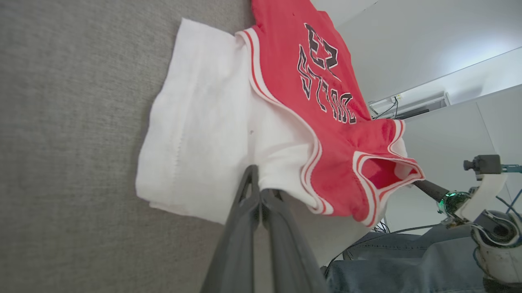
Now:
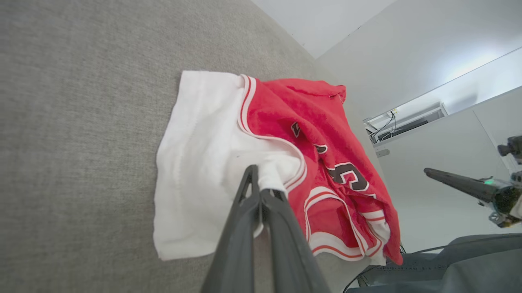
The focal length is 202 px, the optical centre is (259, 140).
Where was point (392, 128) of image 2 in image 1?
[393, 114]
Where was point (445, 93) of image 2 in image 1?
[451, 83]
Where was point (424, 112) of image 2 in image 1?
[427, 101]
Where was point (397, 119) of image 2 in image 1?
[399, 105]
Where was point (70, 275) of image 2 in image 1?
[116, 223]
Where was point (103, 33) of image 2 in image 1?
out of view
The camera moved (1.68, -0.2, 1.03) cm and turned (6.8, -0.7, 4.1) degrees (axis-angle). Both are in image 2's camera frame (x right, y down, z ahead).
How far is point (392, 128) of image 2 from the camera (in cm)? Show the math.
In image 1: (393, 114)
Lens distortion: small
With the camera's turn undone = (393, 114) rotated by (-6.8, 0.7, -4.1) degrees = (394, 128)
Parallax in x = 394 − 392 = 2 px, too small to triangulate
Estimated depth ≈ 131.3 cm
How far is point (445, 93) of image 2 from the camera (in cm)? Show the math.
In image 1: (451, 83)
Lens distortion: too large to triangulate
Estimated depth ≈ 110.4 cm
